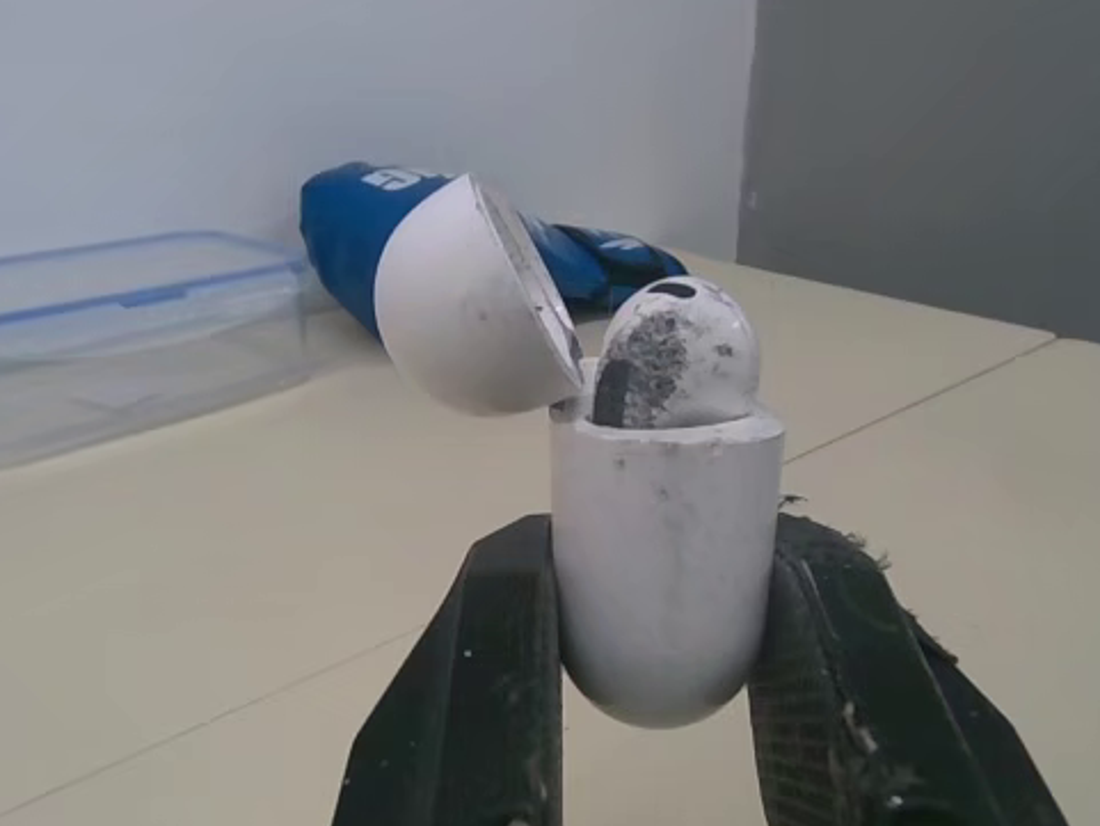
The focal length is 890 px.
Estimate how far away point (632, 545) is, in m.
0.074
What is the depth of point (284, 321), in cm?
50.4
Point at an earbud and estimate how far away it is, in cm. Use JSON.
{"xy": [680, 346], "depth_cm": 7.3}
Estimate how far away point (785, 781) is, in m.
0.073
